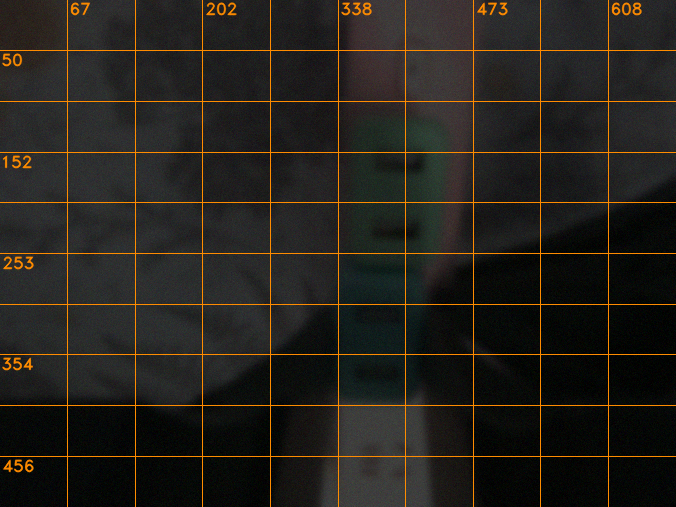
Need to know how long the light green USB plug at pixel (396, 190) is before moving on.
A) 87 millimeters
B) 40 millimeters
B) 40 millimeters
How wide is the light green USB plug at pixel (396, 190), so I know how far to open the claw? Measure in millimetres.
25 millimeters
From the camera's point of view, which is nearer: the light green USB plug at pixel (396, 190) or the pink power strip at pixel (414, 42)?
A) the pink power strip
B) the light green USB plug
B) the light green USB plug
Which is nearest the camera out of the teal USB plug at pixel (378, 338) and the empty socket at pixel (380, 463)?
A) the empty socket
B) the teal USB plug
B) the teal USB plug
